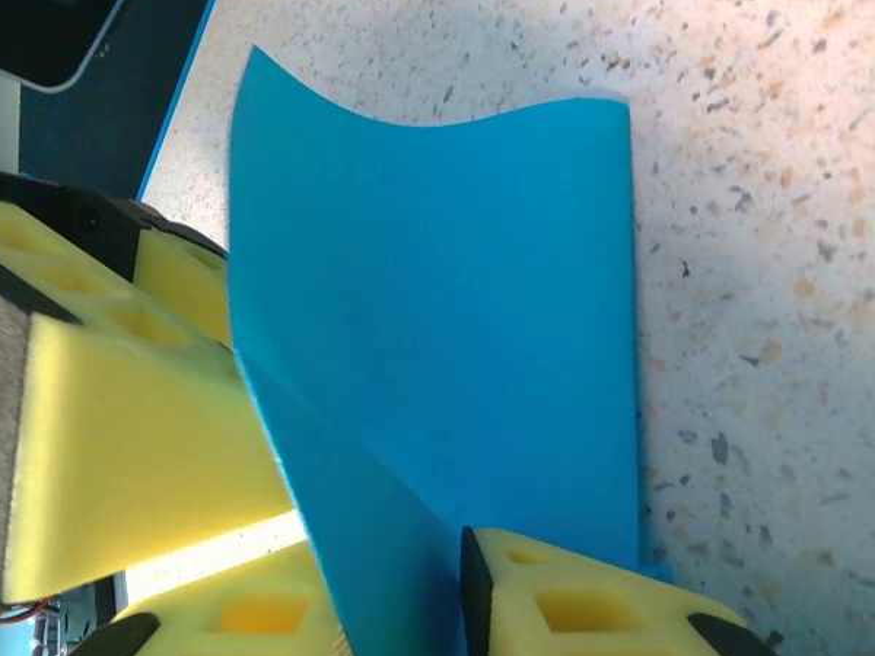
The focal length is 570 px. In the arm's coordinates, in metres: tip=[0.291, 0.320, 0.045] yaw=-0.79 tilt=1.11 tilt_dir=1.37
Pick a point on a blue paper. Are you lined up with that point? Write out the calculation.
Blue paper: at (506, 391)
Where the gripper would land, going straight down: (418, 554)
Error right in the image ≈ 0.001 m
Error up in the image ≈ 0.032 m
Image right, in the arm's axes = (cos(yaw), sin(yaw)) = (cos(-0.79), sin(-0.79)) = (0.704, -0.710)
Image up, in the arm's axes = (-sin(yaw), cos(yaw)) = (0.710, 0.704)
Move = error right × image right + error up × image up = 0.001 × (0.704, -0.710) + 0.032 × (0.710, 0.704) = (0.023, 0.022) m
Target = tip + move = (0.291, 0.320) + (0.023, 0.022) = (0.314, 0.342) m
Length of the move = √(0.023² + 0.022²) = 0.032 m
Lined up (within 0.02 m)? 0.032 ≥ 0.02, so no
